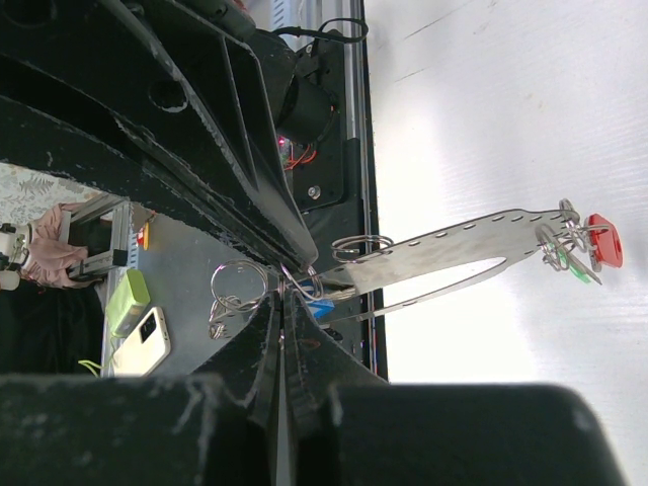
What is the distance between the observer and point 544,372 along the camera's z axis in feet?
1.004

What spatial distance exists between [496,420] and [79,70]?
9.0 cm

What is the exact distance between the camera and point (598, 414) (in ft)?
0.929

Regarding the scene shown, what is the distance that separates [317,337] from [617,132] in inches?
11.59

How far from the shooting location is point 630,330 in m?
0.280

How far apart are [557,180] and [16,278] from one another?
40.81 inches

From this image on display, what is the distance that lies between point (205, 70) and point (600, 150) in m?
0.283

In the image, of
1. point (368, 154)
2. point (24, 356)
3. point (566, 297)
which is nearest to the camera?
point (566, 297)

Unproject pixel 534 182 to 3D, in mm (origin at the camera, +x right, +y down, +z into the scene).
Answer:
(151, -44, 330)

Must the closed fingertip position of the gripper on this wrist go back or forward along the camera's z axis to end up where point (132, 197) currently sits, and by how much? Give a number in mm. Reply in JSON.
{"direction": "back", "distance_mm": 30}

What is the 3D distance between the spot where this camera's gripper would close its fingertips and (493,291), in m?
0.234

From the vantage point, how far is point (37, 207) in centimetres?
209.5

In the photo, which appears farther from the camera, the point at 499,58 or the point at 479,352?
the point at 499,58

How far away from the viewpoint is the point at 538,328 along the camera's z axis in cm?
31.2

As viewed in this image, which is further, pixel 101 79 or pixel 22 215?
pixel 22 215

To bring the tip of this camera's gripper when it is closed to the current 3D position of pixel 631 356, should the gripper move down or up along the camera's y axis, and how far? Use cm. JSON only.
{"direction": "down", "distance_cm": 5.0}

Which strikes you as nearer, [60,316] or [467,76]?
[467,76]

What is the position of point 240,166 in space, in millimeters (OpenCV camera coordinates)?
(-25, -23, 129)

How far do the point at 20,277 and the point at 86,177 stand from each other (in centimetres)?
102.6

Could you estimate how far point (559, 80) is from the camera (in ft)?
1.083

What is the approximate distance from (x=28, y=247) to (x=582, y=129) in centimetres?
97.1

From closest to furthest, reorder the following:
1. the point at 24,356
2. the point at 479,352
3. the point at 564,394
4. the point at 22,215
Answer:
1. the point at 564,394
2. the point at 479,352
3. the point at 24,356
4. the point at 22,215

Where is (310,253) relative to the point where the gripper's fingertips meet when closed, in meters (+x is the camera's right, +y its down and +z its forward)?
(0.009, -0.015, 0.013)

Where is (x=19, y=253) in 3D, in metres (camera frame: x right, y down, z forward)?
(-0.650, 0.022, 0.876)

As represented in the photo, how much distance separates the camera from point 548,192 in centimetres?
32.2

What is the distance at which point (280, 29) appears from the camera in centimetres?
49.6

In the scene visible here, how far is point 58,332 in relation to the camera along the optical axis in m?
0.923
